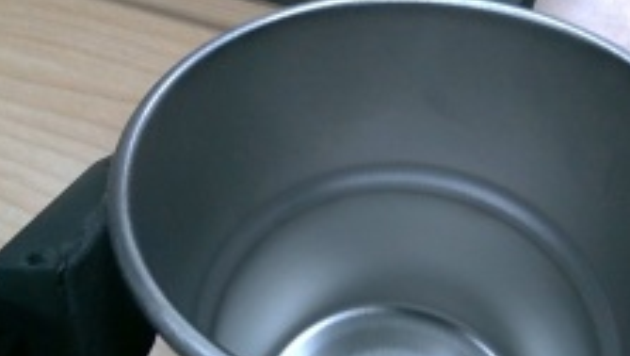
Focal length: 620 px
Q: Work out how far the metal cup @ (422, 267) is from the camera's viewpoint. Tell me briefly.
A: 12.5 centimetres, roughly.
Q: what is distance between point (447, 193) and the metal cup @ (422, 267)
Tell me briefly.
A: Best guess: 2.0 centimetres.
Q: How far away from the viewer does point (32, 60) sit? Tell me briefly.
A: Around 23.7 centimetres.
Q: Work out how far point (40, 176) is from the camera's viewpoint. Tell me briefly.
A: I'd say 20.5 centimetres.
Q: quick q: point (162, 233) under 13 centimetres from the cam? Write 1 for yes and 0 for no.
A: 1
